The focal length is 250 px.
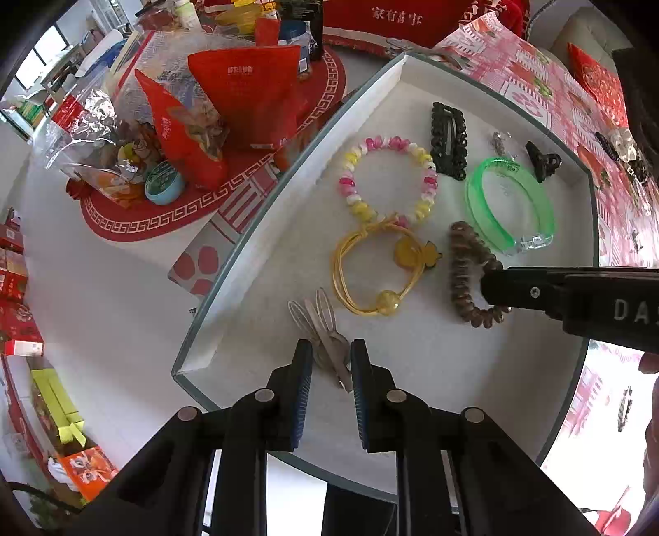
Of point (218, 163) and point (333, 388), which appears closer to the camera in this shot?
point (333, 388)

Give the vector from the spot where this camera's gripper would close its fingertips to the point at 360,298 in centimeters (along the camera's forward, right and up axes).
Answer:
(0.2, 1.5, 2.6)

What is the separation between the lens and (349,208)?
0.142 meters

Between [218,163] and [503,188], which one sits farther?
[218,163]

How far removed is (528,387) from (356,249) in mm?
149

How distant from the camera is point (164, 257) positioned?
0.383 meters

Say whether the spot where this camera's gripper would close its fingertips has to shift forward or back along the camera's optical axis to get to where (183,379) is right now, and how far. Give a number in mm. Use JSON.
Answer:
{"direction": "back", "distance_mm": 32}

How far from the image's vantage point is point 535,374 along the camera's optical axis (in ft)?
0.403

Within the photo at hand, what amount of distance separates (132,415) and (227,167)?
56.3 cm

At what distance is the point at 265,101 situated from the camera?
277 mm

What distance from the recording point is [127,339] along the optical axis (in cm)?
39.1

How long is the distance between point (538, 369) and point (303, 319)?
0.161 meters

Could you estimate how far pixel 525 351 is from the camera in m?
0.126

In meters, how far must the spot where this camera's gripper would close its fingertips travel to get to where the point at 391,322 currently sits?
0.034

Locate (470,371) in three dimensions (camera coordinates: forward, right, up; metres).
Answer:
(0.125, 0.080, -0.052)

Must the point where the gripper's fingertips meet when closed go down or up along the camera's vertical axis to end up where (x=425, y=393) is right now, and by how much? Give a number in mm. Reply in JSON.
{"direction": "down", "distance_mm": 26}

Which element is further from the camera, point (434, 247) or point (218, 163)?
point (218, 163)

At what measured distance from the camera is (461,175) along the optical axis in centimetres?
14.7

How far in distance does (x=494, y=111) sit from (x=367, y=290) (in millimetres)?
200

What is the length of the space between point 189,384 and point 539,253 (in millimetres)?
233

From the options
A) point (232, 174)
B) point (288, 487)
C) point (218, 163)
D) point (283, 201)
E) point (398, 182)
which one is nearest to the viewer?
point (283, 201)

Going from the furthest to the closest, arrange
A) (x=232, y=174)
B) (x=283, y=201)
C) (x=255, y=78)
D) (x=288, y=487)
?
(x=288, y=487), (x=232, y=174), (x=255, y=78), (x=283, y=201)

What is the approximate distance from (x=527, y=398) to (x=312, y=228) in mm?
180

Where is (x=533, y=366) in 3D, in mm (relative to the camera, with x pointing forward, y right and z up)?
(124, 135, -57)

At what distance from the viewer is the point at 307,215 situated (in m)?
0.143

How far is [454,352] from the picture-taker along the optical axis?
12.7cm

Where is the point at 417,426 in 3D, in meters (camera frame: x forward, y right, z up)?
(0.060, 0.024, -0.041)
